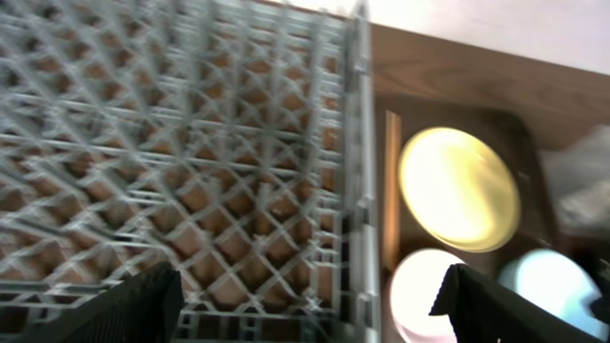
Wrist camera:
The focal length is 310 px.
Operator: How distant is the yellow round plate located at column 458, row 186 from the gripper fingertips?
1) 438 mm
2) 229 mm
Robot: 1
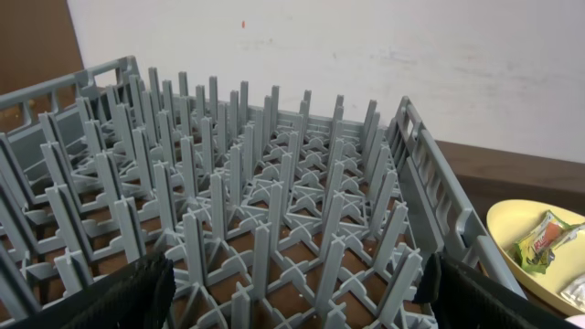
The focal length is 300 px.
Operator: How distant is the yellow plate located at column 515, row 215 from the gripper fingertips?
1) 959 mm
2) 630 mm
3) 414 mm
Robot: 3
